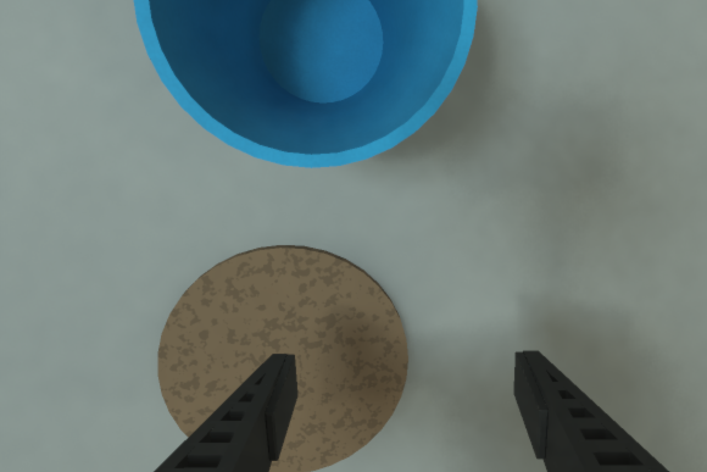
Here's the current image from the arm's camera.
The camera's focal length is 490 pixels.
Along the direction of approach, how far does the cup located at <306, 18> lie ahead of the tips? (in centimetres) 5.8 centimetres
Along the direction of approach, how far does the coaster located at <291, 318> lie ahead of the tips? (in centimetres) 5.0 centimetres
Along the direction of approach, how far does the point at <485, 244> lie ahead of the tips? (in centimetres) 6.5 centimetres
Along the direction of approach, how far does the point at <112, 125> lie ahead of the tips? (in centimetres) 5.1 centimetres
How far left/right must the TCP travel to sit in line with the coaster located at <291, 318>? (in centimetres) Left: 4.4 centimetres
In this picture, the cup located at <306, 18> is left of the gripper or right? Left
